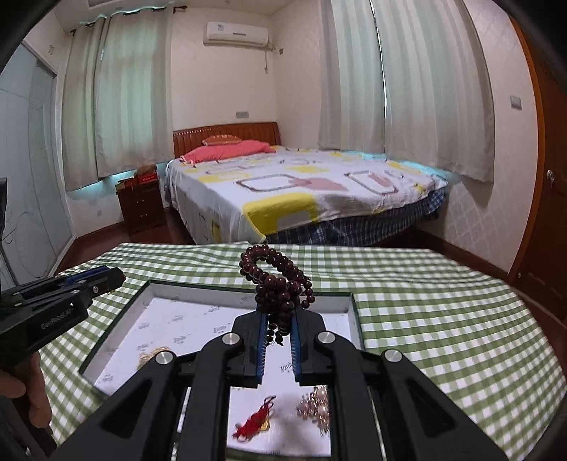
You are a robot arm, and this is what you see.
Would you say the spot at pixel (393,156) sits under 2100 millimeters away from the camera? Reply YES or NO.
YES

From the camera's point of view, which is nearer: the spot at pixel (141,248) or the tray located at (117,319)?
the tray located at (117,319)

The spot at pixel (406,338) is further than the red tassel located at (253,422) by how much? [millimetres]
83 millimeters

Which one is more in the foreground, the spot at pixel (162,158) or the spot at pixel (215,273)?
the spot at pixel (215,273)

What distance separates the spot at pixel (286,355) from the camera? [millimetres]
237 millimeters

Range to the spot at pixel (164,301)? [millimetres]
325 millimeters

